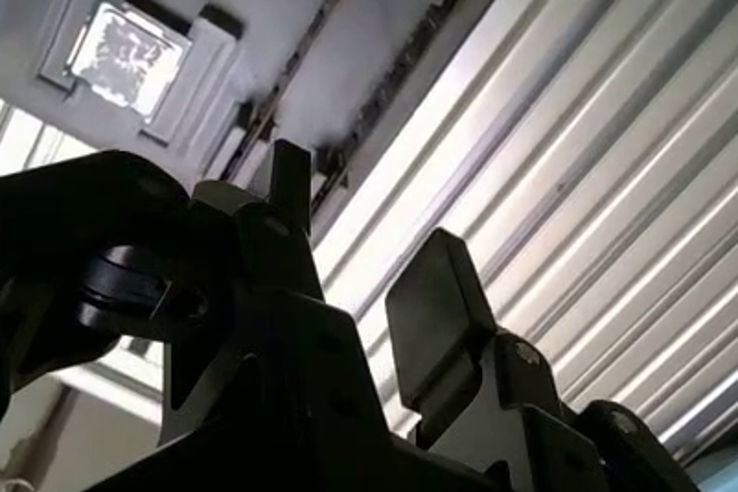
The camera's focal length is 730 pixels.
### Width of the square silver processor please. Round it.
Just about 4 cm.

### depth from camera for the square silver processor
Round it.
27 cm or so.

